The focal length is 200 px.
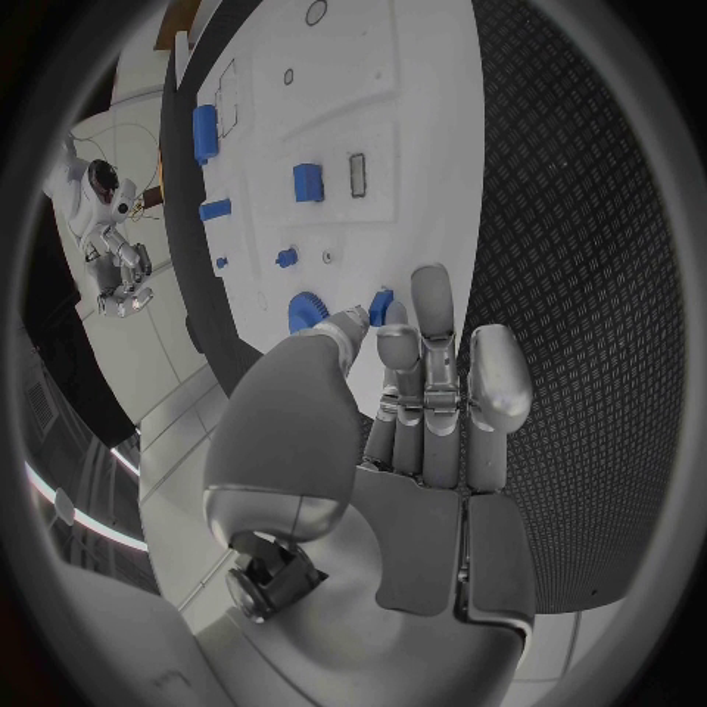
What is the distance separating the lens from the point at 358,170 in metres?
0.106

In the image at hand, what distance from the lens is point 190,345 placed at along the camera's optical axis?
1490 millimetres

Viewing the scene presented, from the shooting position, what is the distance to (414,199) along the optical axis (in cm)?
10.4

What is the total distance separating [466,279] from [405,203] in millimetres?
52

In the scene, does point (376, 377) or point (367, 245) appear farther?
point (376, 377)

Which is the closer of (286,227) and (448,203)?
(448,203)

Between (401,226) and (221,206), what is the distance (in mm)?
205

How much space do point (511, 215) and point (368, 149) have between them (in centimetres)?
8.9

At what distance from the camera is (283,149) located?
0.432 ft

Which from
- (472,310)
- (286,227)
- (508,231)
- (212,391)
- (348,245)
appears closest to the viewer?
(508,231)

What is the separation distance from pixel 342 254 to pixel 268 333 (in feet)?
0.561

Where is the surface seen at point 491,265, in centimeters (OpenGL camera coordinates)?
(8.2, 4.4, -10.1)

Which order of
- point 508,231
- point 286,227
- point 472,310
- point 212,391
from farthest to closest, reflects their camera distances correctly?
point 212,391, point 286,227, point 472,310, point 508,231

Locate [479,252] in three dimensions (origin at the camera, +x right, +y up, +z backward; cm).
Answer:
(7.5, 5.1, -10.3)

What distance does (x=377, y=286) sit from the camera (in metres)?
0.146

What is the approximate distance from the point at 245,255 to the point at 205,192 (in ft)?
0.632

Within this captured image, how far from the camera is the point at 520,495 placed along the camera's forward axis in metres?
0.149

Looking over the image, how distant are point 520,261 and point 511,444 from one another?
0.121 m

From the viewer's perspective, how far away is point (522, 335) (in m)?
0.104

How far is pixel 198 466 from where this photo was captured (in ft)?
3.907

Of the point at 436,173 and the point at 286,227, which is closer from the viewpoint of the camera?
the point at 436,173

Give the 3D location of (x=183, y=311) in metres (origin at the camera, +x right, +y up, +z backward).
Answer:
(-1.435, 0.303, -1.289)

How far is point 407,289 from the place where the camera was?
0.437ft
